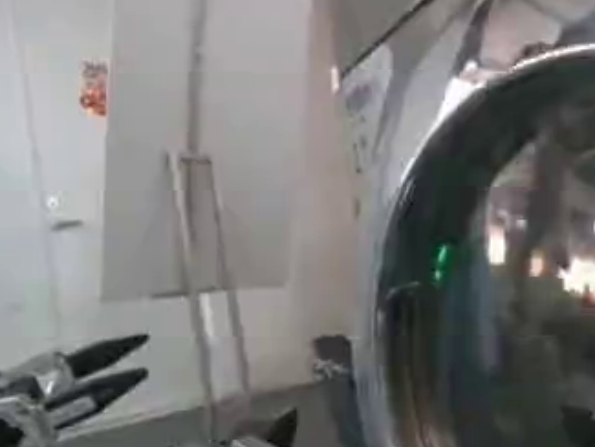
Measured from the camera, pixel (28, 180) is 335.3 cm away.
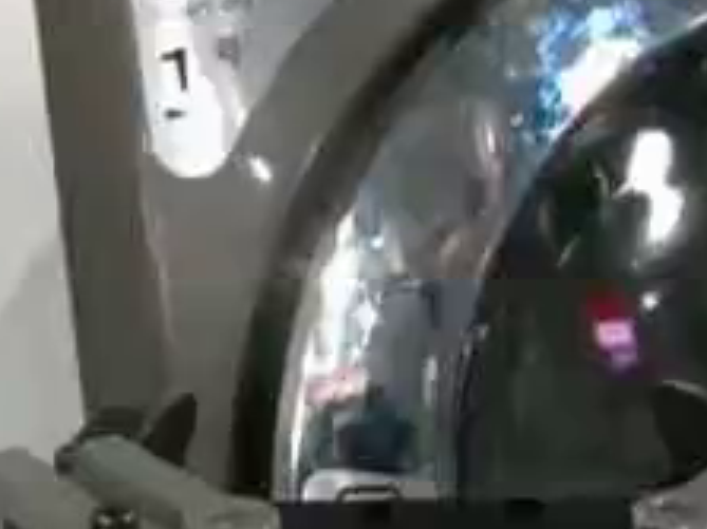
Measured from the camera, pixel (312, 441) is 42.1 cm away.
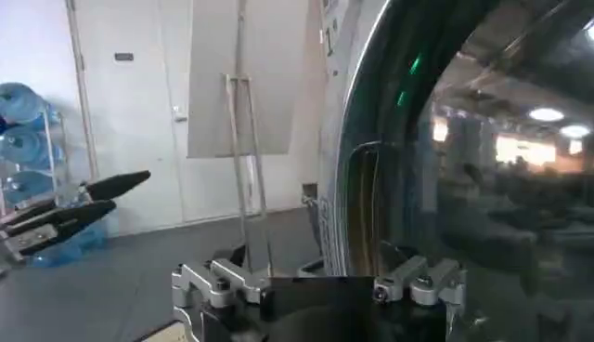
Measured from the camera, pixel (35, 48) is 270.6 cm away.
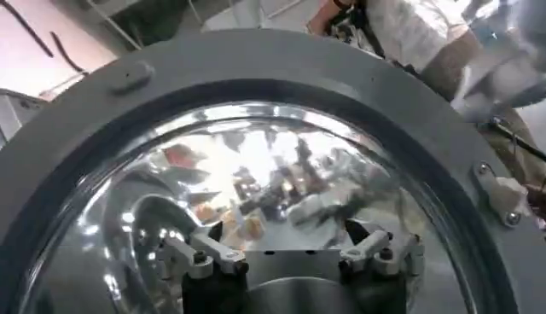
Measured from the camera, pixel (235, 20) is 514.3 cm away.
